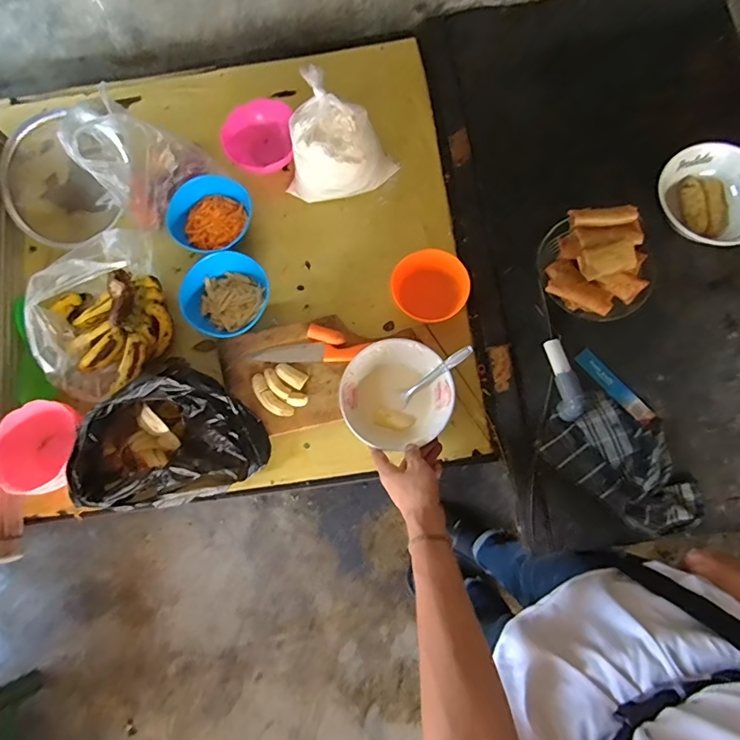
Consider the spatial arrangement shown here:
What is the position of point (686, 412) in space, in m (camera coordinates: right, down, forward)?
(0.466, 0.063, 0.711)

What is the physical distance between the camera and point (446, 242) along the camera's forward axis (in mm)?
812

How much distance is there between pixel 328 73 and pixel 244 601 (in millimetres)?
1415

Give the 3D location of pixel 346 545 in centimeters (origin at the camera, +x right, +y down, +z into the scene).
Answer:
(-7.1, 54.2, 149.2)

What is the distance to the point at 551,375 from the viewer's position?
27.70 inches

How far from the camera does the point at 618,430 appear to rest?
672 mm

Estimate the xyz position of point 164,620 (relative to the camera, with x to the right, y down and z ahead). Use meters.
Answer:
(-0.625, 0.762, 1.468)

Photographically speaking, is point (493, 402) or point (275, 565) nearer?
point (493, 402)

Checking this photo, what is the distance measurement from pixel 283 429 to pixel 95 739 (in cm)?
127.3

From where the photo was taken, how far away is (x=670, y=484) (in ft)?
2.270

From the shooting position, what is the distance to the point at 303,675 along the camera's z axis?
138.0cm

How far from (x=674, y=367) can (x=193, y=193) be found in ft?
2.613

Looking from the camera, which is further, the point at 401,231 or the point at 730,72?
the point at 730,72

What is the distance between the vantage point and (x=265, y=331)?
77.0 cm

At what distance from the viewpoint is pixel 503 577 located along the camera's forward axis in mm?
1139

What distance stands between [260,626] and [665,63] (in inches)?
67.01

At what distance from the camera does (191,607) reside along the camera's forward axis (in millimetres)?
1481

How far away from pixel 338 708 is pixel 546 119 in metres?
1.578

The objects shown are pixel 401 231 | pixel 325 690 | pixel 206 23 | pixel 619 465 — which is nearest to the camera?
pixel 619 465

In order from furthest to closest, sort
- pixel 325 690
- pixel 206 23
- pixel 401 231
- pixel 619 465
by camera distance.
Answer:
pixel 325 690 → pixel 206 23 → pixel 401 231 → pixel 619 465

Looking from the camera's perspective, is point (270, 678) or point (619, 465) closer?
point (619, 465)

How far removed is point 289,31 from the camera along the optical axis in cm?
93.4

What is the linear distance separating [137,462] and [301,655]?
0.983 m
